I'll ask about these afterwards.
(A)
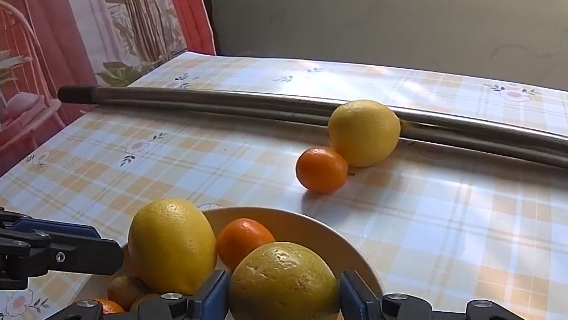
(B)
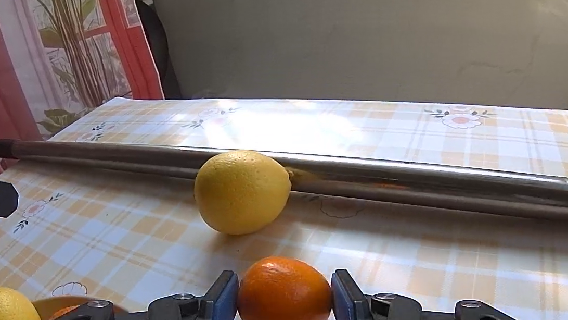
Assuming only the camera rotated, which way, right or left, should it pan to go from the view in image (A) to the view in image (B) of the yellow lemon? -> right
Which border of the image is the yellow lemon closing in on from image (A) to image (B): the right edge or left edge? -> left edge
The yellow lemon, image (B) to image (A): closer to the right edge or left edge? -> right edge
